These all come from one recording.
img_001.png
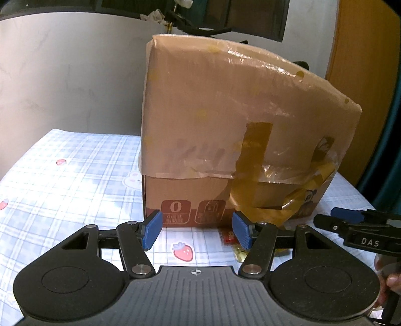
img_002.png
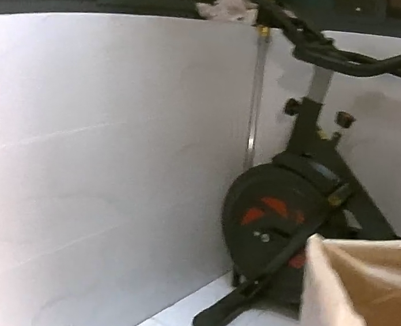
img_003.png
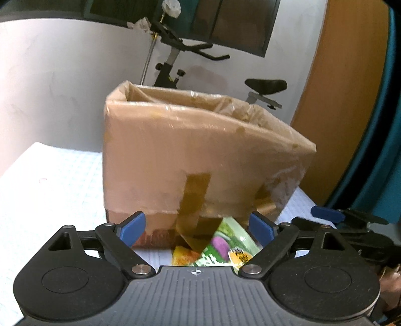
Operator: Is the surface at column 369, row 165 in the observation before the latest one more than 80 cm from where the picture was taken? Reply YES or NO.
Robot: YES
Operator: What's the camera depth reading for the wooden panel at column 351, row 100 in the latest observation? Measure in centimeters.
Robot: Estimated at 49.6 cm.
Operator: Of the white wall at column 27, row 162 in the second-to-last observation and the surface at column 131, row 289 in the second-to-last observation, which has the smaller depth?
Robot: The white wall at column 27, row 162 in the second-to-last observation is in front.
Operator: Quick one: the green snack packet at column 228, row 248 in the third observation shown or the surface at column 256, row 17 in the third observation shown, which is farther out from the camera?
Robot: That would be the surface at column 256, row 17 in the third observation shown.
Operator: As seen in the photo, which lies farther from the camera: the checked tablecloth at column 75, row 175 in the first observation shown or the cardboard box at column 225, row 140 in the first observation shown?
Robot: The checked tablecloth is the farther one.
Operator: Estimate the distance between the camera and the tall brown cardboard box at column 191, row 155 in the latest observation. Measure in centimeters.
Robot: Around 20.4 cm.
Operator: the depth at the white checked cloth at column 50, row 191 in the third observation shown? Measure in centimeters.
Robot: 30.7 cm from the camera.
